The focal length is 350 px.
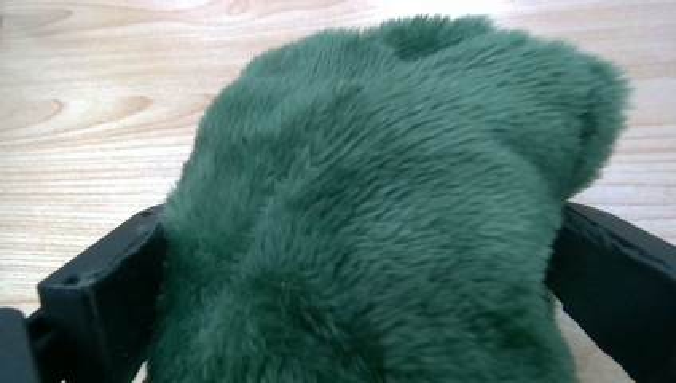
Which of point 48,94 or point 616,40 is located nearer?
point 616,40

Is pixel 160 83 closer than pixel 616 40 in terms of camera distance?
No

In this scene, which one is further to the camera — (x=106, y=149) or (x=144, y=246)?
(x=106, y=149)

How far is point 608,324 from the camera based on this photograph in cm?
7.0

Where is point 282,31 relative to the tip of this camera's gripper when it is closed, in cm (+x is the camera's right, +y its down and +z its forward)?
(-3.6, -8.5, 5.8)

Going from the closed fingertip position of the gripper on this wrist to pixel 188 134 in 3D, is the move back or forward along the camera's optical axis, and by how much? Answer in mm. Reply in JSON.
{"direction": "forward", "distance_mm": 47}

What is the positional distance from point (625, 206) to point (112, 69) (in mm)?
237

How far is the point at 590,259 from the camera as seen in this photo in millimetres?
72

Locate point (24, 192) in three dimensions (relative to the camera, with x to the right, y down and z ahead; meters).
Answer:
(-0.148, 0.001, 0.162)

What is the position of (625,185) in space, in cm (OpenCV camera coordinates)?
(10.3, -0.2, 12.3)

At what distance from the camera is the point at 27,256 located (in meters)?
0.15

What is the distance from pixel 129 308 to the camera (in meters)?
0.06

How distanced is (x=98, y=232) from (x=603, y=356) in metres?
0.19

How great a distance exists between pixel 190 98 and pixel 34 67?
0.334 feet

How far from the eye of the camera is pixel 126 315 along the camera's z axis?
0.06m

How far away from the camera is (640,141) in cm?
12.8

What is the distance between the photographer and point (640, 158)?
0.12 meters

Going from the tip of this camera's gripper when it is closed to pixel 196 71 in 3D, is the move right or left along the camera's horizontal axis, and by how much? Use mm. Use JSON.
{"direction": "left", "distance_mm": 78}

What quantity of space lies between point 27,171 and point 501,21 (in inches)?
9.17

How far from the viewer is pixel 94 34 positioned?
0.19 meters

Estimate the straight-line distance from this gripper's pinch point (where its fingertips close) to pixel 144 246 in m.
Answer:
0.07

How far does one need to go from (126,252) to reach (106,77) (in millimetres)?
158

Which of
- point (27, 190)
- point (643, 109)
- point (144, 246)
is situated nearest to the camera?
point (144, 246)

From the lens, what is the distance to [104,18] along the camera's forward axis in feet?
0.64

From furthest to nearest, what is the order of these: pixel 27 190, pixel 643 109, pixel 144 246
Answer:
pixel 27 190 > pixel 643 109 > pixel 144 246

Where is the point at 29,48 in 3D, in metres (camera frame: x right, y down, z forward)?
(-0.174, -0.080, 0.195)
